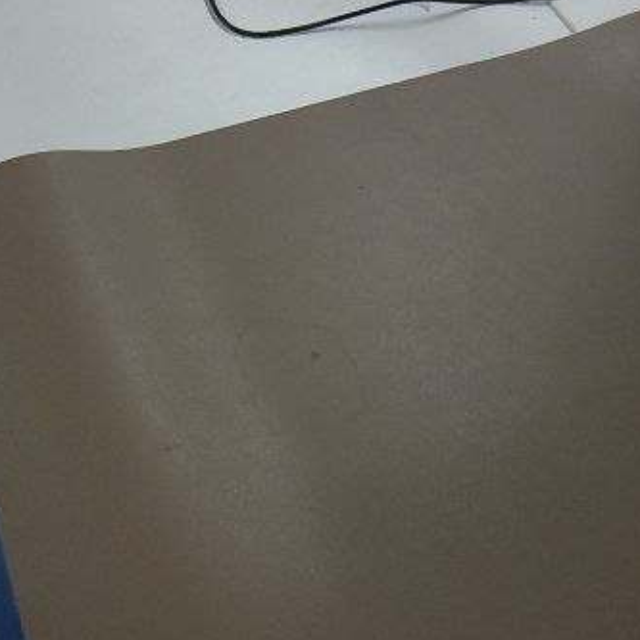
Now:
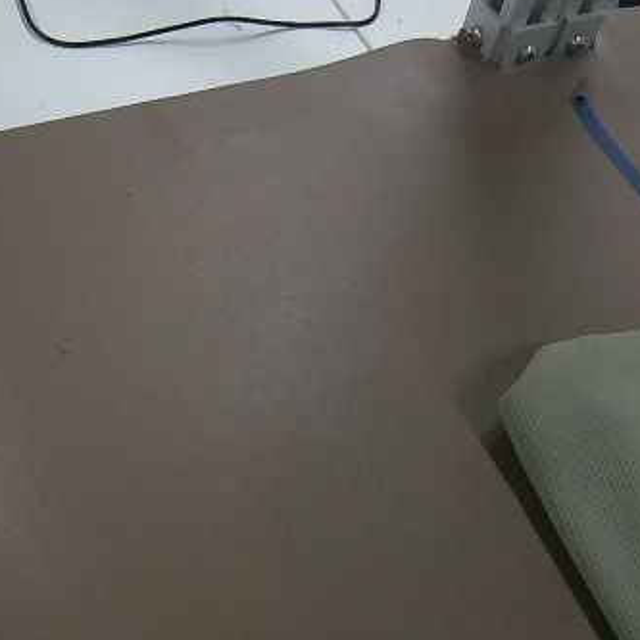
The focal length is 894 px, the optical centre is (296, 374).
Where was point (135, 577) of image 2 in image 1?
[411, 594]
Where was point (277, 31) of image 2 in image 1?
[467, 9]
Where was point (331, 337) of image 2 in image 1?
[591, 335]
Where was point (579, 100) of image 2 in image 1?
out of view
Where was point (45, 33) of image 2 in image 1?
[233, 24]
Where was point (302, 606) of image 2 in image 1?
[591, 629]
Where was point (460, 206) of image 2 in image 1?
out of view
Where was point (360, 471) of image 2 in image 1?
[638, 482]
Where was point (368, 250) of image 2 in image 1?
[620, 240]
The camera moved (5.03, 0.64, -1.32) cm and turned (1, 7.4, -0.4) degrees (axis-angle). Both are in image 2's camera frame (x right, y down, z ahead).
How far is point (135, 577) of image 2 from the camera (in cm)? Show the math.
Match in image 1: (411, 594)
Lens distortion: small
Corrected for the turn = (411, 594) rotated by (-1, -7.4, 0.4) degrees = (294, 609)
Disparity in x = 294 - 135 = 159 px
Pixels from centre = 294 - 296 = -2 px
Depth = (focal length × move right - pixels from centre × move ahead) / disparity = (894 × 5.03 - (-2) × (-1.32)) / 159 = (4496.82 - 2.64) / 159 = 4494.18 / 159 = 28.3 cm
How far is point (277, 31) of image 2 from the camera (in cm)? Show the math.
Match in image 1: (467, 9)
Lens distortion: small
Corrected for the turn = (467, 9) rotated by (-1, -7.4, 0.4) degrees = (351, 34)
Disparity in x = 351 - 277 = 74 px
Pixels from centre = 351 - 296 = 55 px
Depth = (focal length × move right - pixels from centre × move ahead) / disparity = (894 × 5.03 - 55 × (-1.32)) / 74 = (4496.82 - (-72.6)) / 74 = 4569.42 / 74 = 61.7 cm
